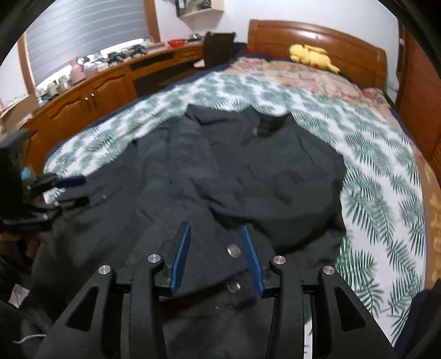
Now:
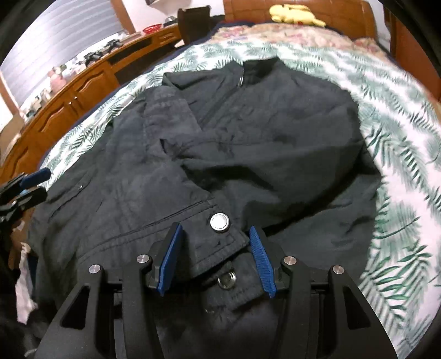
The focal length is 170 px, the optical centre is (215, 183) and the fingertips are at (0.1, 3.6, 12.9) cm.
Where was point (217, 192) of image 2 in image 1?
[232, 231]
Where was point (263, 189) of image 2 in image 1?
[261, 234]
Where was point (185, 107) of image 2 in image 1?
[207, 149]
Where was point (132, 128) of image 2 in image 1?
[159, 157]
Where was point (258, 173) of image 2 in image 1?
[259, 220]
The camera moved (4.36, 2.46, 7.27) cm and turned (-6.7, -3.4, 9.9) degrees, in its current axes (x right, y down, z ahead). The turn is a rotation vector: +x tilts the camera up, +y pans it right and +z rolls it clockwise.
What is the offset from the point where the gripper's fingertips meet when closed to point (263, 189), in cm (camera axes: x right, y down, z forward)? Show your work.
Match in image 1: (261, 234)
Lens distortion: too large to triangulate
Depth by eye ~ 13.5 cm
Right of the camera = (x - centre x) * depth / focal length = (263 - 215) * 13.5 / 170 = 3.8 cm
Down from the camera = (y - centre y) * depth / focal length = (189 - 183) * 13.5 / 170 = 0.5 cm
Offset = (right, down, depth) - fingertips = (3.8, 0.5, 13.5) - (0.1, 3.6, 12.9) = (3.7, -3.1, 0.6) cm
Between the fingers? no
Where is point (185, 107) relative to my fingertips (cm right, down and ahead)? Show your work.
Match in image 1: (207, 149)
Lens distortion: too large to triangulate
Depth by eye ~ 28.9 cm
Right of the camera ~ -5.6 cm
Down from the camera ~ -14.1 cm
Offset = (right, down, depth) - fingertips = (-5.6, -14.1, 28.9) - (0.1, 3.6, 12.9) = (-5.7, -17.7, 16.0) cm
Between the fingers? no
